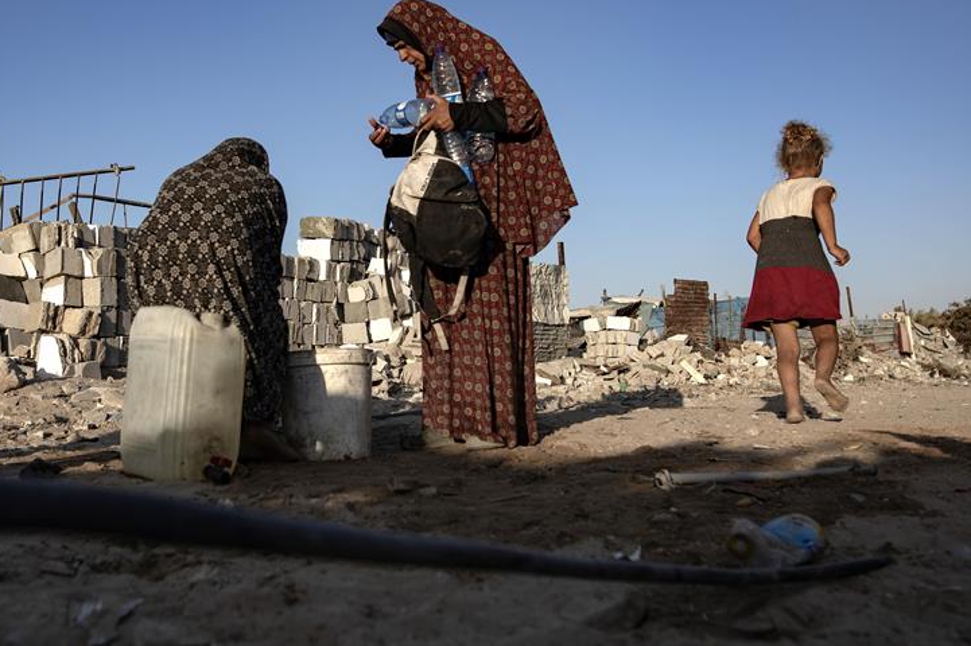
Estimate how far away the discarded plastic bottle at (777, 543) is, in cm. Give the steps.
Opposite edges: (729, 546), (824, 536)
True span ≈ 26.3 cm
Apparent span = √((824 − 729)² + (546 − 536)²) = 96 px
Focal length ≈ 870 px
Distance from the camera = focal length × true span ÷ apparent span = 870 × 26.3 ÷ 96 = 238.3 cm
